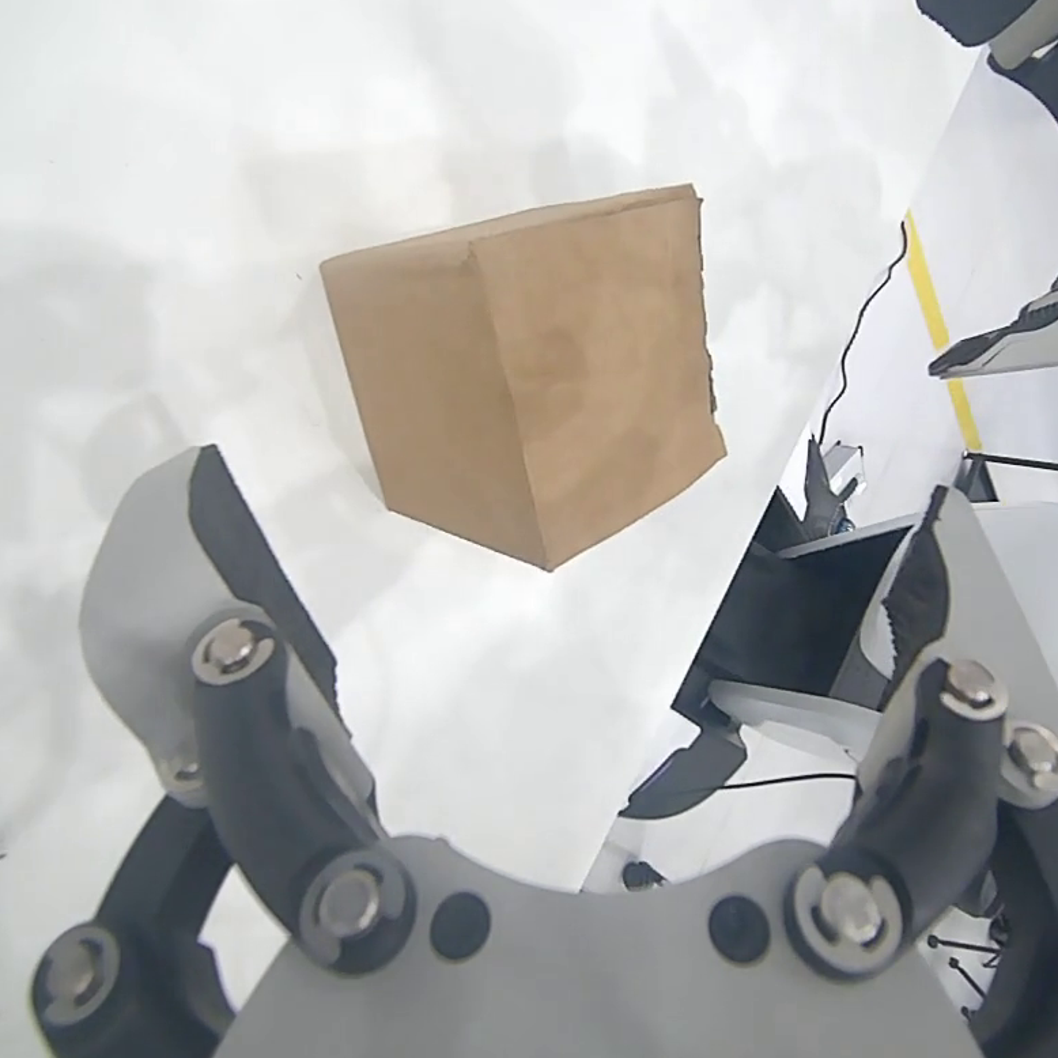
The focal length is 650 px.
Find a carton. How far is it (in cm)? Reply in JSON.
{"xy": [528, 367], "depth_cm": 14.6}
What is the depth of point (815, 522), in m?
0.909
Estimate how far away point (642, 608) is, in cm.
32.3
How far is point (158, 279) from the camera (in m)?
0.159
